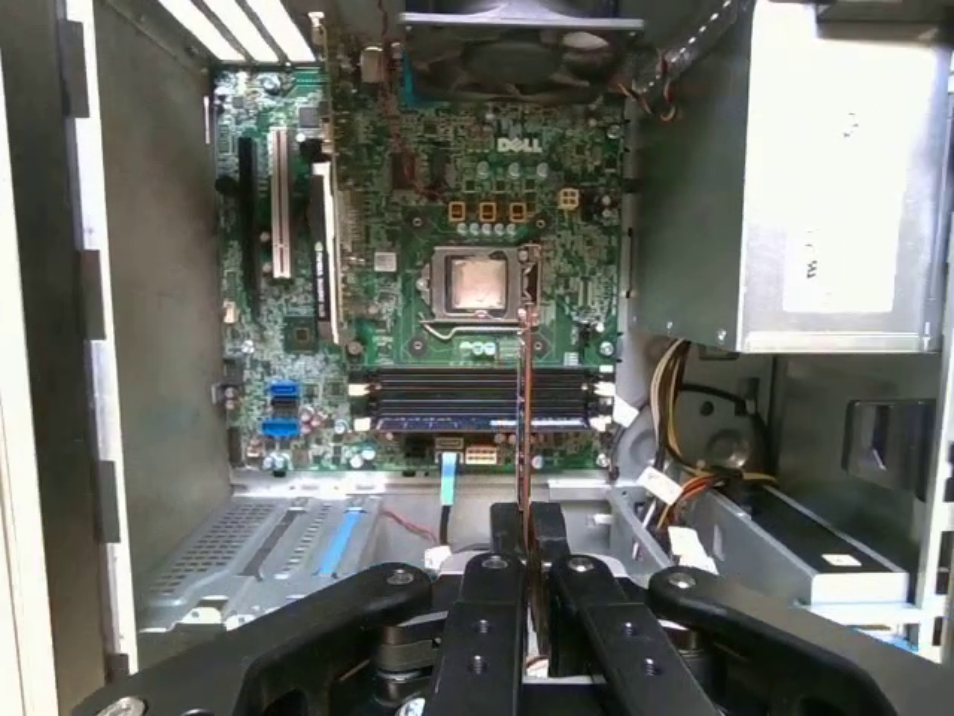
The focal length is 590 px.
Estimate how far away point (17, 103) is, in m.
0.197
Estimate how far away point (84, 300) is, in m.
0.208
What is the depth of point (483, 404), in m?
0.365
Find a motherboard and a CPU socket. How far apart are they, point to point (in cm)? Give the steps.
Motherboard: pixel (395, 224), depth ≈ 35.8 cm
CPU socket: pixel (471, 284), depth ≈ 35.9 cm
Offset in the image plane ≈ 5.9 cm
Depth offset = 35.9 - 35.8 = 0.1 cm
Total distance = √(offset in the image plane² + depth offset²) = √(5.9² + 0.1²) = 5.9 cm
